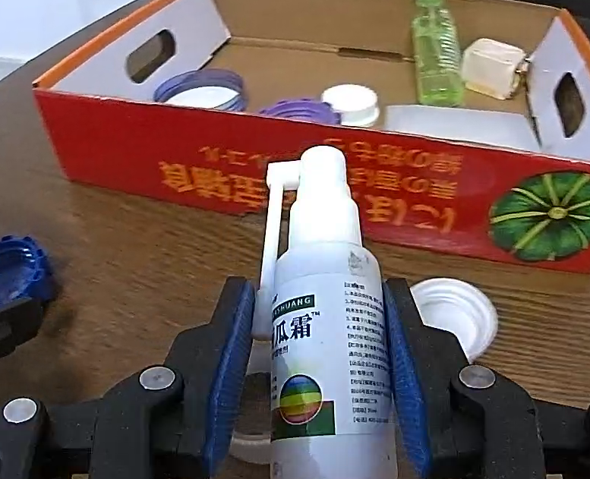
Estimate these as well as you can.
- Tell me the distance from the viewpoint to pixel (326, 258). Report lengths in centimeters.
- 11.0 cm or so.
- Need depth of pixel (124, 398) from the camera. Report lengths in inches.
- Its depth is about 2.9 in.
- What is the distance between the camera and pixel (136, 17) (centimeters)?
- I'd estimate 30.2 cm.
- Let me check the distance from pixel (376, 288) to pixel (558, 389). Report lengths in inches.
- That's roughly 4.7 in.
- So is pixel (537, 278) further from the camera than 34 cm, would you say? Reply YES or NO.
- NO
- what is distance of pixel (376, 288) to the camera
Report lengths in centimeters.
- Depth: 11.0 cm.
